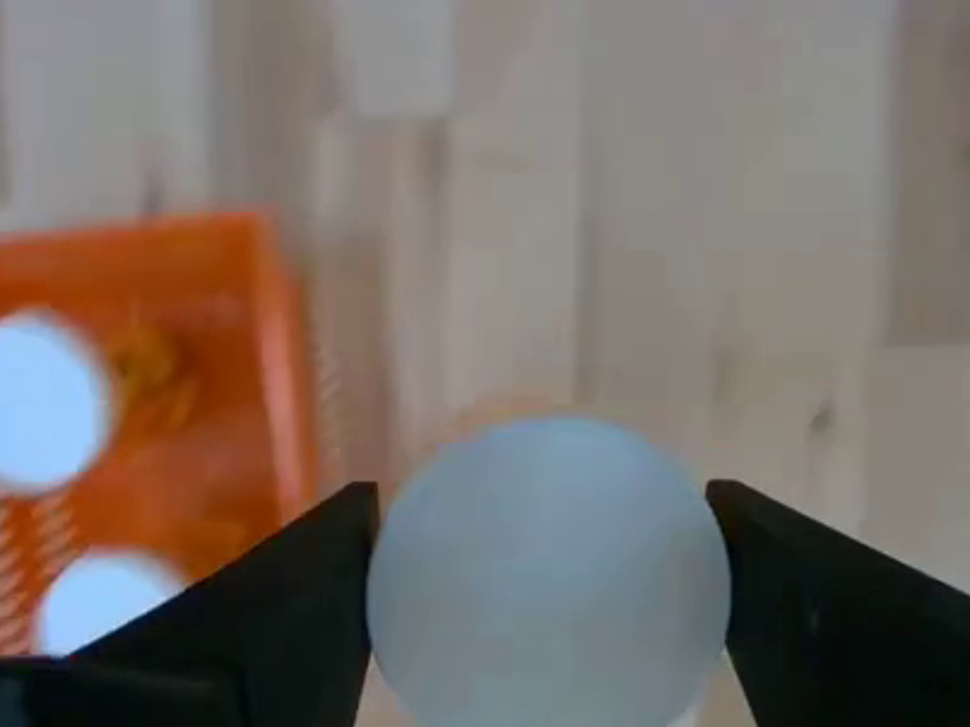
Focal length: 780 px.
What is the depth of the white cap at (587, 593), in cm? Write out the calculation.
True span ≈ 4.4 cm
Edge pixels: (369, 593), (730, 593)
Apparent span = 730 - 369 = 361 px
Depth = focal length · true span / apparent span = 780 · 4.4 / 361 = 9.5 cm
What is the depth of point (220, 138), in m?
0.261
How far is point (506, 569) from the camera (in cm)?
9.4
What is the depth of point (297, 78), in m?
0.256
